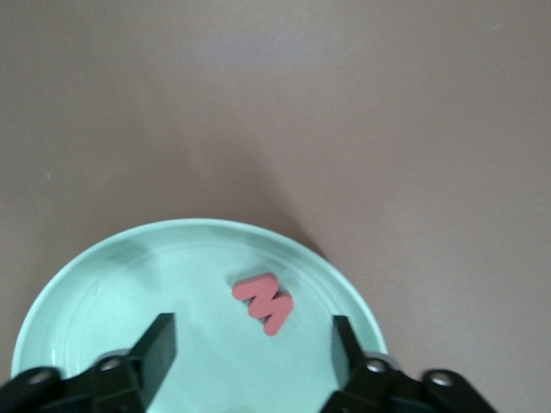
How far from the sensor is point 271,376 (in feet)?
0.638

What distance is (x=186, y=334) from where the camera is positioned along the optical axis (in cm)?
18.8

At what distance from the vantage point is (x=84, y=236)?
18.1cm

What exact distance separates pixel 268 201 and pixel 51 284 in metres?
0.114

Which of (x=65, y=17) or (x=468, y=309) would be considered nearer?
(x=65, y=17)

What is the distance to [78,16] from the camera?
0.161 metres

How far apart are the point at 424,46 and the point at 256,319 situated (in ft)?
0.560

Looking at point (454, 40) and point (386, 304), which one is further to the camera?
point (386, 304)

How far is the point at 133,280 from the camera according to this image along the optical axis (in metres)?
0.177

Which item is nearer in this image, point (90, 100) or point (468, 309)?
point (90, 100)

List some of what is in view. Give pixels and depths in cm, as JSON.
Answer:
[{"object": "green plate", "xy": [103, 284], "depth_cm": 17.5}]

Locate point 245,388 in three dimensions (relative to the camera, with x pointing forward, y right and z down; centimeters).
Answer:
(19.6, -1.9, 10.7)

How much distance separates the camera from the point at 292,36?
0.166 metres

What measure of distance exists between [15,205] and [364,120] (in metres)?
0.191

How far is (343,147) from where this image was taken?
0.177m

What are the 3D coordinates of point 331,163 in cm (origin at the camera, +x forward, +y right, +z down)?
(17.9, 2.9, -2.4)

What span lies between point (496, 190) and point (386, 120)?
0.074 metres

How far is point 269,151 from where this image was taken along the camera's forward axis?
17.6 cm
